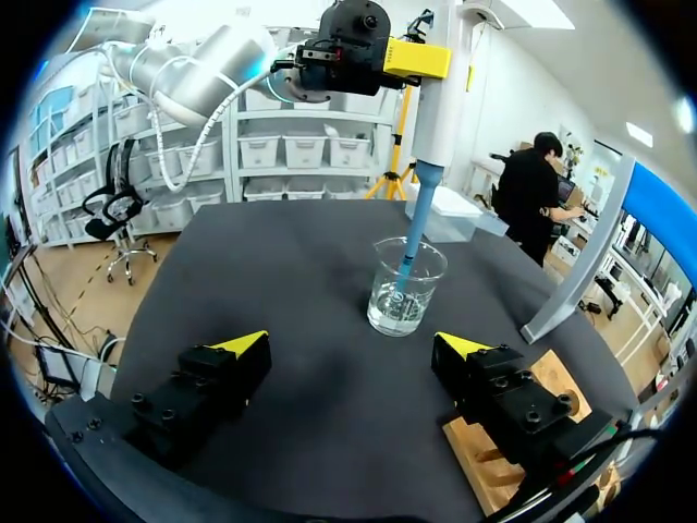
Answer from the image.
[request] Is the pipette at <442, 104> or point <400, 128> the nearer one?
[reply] Looks like the pipette at <442, 104>.
